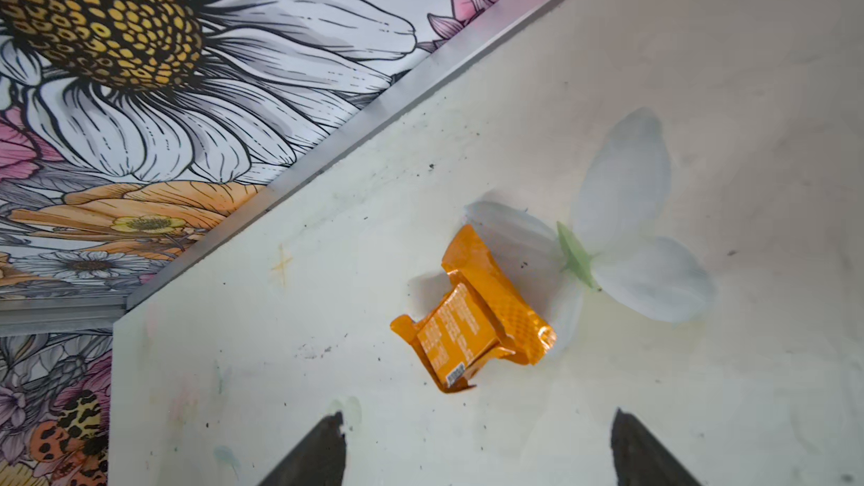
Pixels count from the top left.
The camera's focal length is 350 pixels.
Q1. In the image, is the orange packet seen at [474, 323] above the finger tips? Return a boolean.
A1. True

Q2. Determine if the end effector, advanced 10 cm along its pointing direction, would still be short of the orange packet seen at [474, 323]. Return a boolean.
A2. False

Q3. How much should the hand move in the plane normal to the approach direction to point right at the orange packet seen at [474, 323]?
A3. 0.1 cm right, 2.3 cm down

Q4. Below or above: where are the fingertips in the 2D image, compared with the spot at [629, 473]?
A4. Above

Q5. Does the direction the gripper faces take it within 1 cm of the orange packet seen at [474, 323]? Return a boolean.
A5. False

